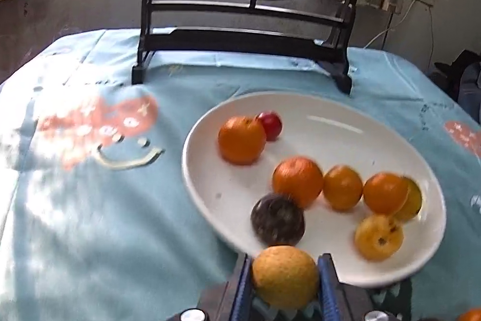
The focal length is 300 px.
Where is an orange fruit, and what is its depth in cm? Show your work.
Pixel: (240, 136)
Endpoints: (217, 140), (265, 140)
Span in pixels = 265 - 217 = 48 px
Physical span: about 4.6 cm
Distance = focal length * physical span / span in pixels = 300 * 4.6 / 48 = 28.8 cm
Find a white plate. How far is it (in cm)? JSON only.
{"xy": [325, 131], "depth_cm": 36.0}
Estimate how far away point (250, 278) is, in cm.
11.2
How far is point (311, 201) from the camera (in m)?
0.258
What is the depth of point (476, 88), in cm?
100.4
